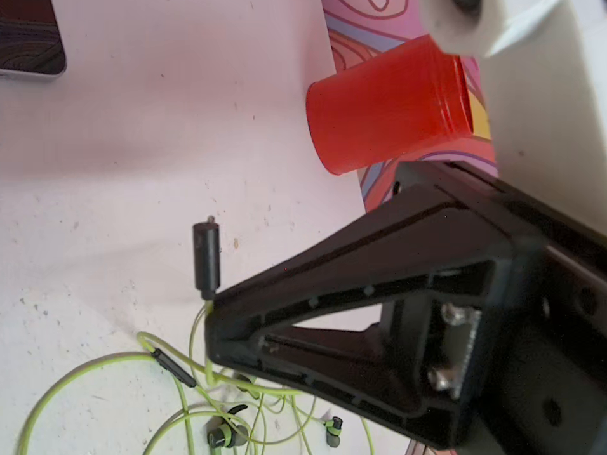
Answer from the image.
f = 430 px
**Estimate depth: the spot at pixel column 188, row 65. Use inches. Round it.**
12 in.

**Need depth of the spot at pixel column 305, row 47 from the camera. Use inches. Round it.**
20 in.

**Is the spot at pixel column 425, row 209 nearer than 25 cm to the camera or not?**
Yes.

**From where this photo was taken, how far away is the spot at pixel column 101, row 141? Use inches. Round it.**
9 in.

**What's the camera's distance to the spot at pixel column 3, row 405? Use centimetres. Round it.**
16 cm.

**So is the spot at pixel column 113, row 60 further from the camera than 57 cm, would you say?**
No.

